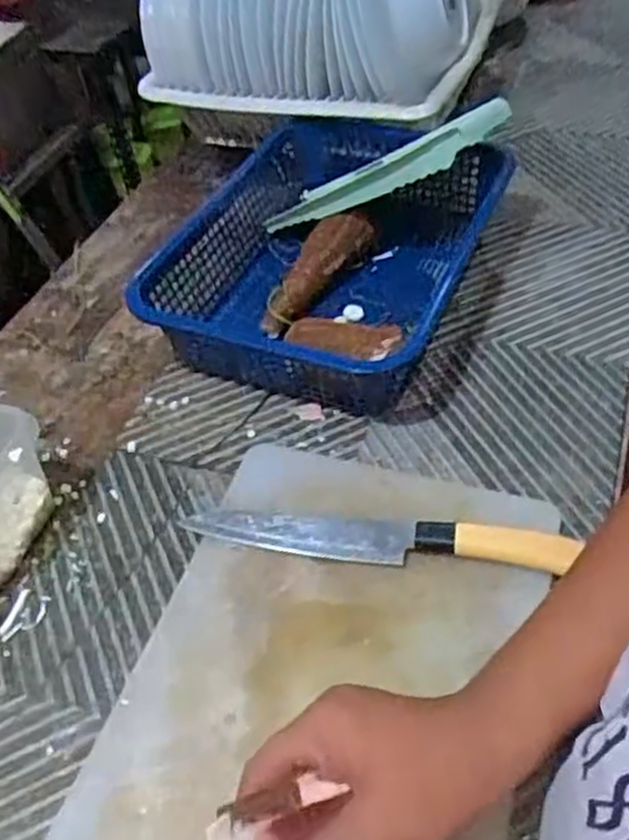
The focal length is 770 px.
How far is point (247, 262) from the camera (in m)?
0.701
